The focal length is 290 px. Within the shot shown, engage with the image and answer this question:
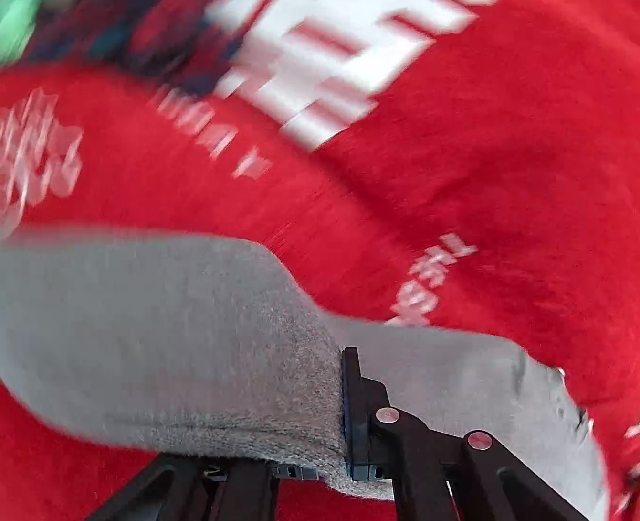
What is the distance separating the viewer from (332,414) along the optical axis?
0.082m

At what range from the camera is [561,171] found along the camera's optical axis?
0.710 ft

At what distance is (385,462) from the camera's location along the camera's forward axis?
64 millimetres

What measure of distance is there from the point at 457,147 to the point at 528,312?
20.8cm

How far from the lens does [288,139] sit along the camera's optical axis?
31.5 cm

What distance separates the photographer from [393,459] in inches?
2.55

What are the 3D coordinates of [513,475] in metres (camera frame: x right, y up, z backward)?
(0.047, -0.052, -0.046)

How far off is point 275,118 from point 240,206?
0.487 ft

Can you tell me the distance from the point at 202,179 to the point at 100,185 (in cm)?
8.9

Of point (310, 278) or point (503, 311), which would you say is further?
point (503, 311)

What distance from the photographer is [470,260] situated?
29.8 cm

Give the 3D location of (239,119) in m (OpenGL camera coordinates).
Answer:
(-0.090, 0.157, -0.293)

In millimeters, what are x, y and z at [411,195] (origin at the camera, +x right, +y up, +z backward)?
(96, 70, -296)

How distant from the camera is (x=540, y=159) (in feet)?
0.735

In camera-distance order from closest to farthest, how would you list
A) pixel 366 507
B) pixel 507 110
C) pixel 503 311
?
pixel 366 507 → pixel 507 110 → pixel 503 311

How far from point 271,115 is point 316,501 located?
374 millimetres

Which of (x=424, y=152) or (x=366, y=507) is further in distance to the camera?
(x=424, y=152)

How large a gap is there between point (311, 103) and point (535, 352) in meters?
0.415

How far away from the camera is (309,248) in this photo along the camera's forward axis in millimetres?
255

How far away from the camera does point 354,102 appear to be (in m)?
0.278

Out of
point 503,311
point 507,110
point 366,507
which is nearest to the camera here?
point 366,507

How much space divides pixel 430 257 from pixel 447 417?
7.18 inches

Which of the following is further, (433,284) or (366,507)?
(433,284)
